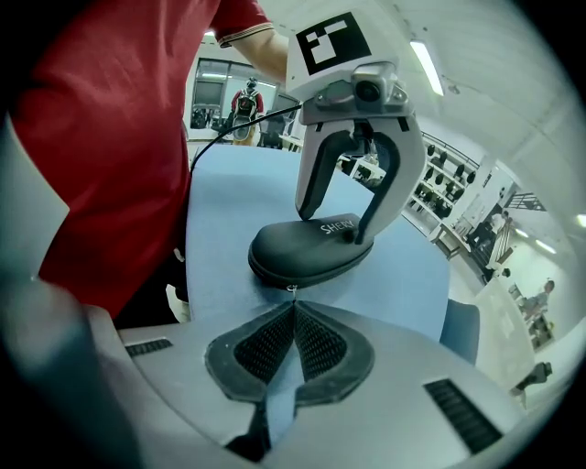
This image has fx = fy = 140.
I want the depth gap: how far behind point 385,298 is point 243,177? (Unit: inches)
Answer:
roughly 5 inches
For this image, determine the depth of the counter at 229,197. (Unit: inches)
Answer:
roughly 9 inches
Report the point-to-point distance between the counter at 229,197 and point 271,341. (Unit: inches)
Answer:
roughly 9 inches
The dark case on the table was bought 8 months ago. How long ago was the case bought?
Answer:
The case was bought 8 months ago.
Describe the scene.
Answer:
A dark zipped case rests on a light blue table, with a white gripper with dark-lined fingers reaching down to it and another gripper's jaws in the foreground. A person in a red shirt stands at the left. Behind them is a bright room with shelves, ceiling lights and other people.
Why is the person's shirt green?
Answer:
The shirt isn't green; it's red.
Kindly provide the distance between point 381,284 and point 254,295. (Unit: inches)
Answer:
roughly 7 inches
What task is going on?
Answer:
Someone seems to be using hand-held grippers to handle or open a zipped case.
